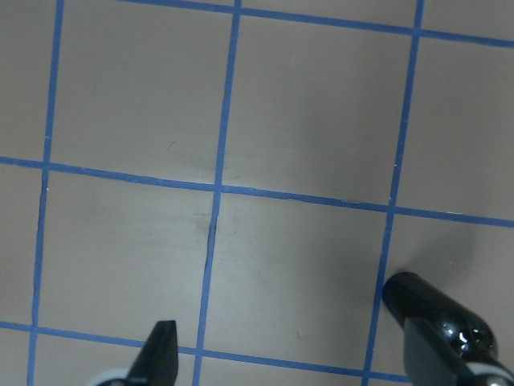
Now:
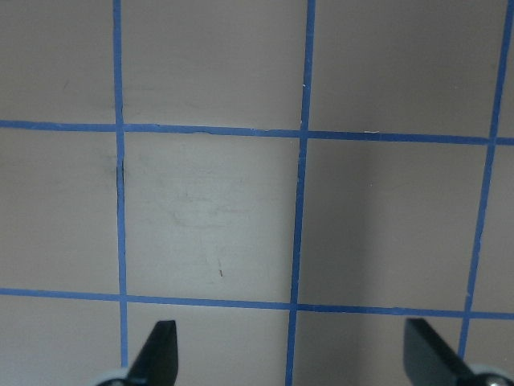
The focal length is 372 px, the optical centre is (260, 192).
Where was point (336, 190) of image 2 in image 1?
[417, 264]
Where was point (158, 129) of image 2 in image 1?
[254, 192]
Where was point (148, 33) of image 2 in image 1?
[256, 105]
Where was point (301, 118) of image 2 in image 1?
[390, 194]
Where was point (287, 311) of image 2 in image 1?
[359, 378]
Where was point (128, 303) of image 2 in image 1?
[204, 358]
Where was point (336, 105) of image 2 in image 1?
[423, 185]
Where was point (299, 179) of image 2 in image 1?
[382, 251]
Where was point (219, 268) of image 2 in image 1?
[297, 330]
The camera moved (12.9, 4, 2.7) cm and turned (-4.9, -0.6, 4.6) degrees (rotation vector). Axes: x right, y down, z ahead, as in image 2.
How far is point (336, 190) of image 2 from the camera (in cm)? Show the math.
Same point in image 1: (417, 264)
Lens distortion: small
With the camera's turn undone = (417, 264) rotated by (4.9, 0.6, -4.6) degrees = (424, 219)
Shift in x = 424 - 336 = 88 px
Pixels from centre = 424 - 260 = 164 px
Depth = (focal length · move right - pixels from centre · move ahead) / shift = (372 · 12.9 - 164 · 2.7) / 88 = (4798.8 - 442.8) / 88 = 4356 / 88 = 49.5 cm
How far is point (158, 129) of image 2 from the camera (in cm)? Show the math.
Same point in image 1: (254, 192)
Lens distortion: small
With the camera's turn undone = (254, 192) rotated by (4.9, 0.6, -4.6) degrees = (257, 160)
Shift in x = 257 - 158 = 99 px
Pixels from centre = 257 - 260 = -3 px
Depth = (focal length · move right - pixels from centre · move ahead) / shift = (372 · 12.9 - (-3) · 2.7) / 99 = (4798.8 - (-8.1)) / 99 = 4806.9 / 99 = 48.6 cm
